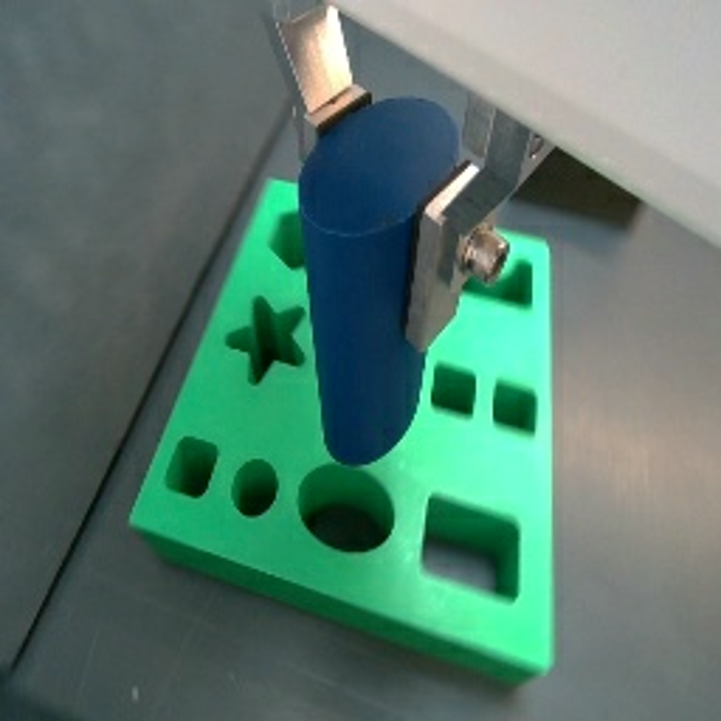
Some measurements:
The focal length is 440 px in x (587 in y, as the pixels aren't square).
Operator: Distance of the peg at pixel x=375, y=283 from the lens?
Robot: ~4.7in
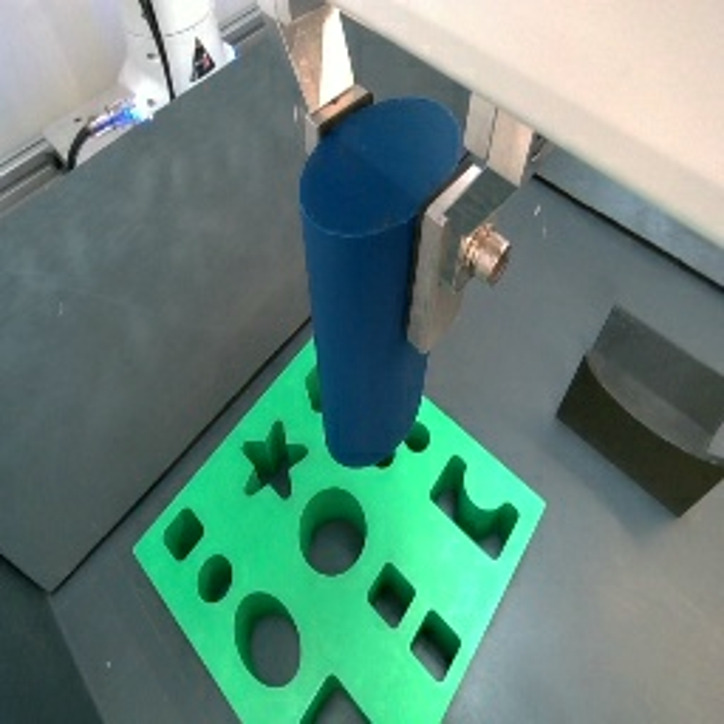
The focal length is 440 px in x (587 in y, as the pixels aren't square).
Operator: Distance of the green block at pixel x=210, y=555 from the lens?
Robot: ~13.4in
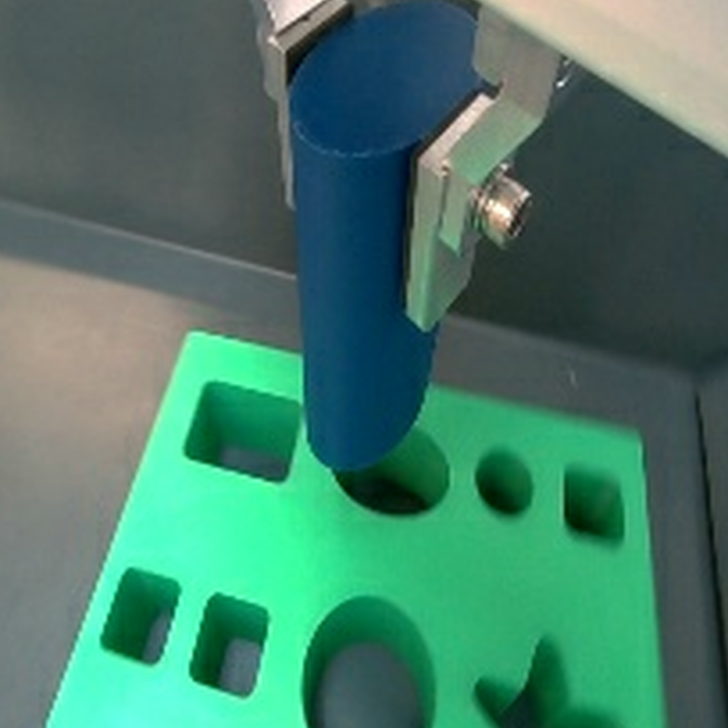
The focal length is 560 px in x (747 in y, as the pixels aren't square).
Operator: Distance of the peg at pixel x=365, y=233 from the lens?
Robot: ~4.7in
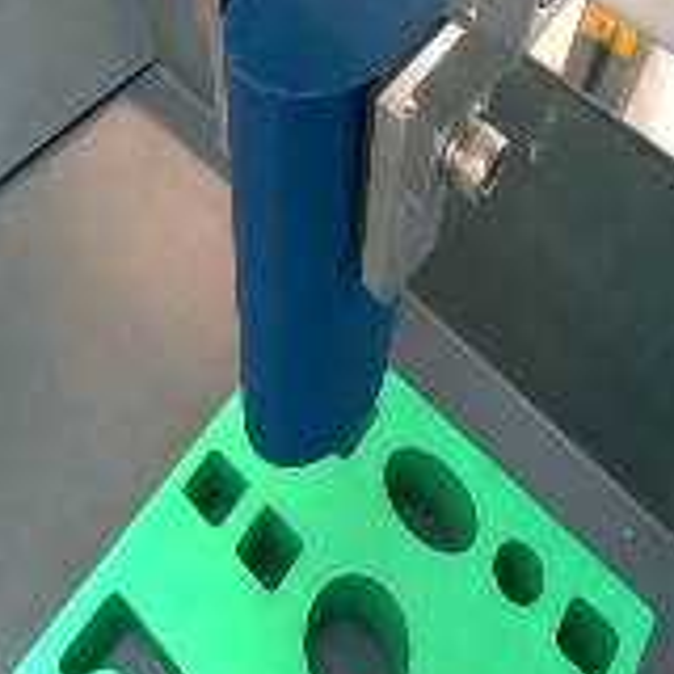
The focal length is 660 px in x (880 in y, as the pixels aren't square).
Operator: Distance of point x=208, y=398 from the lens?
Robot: ~17.1in
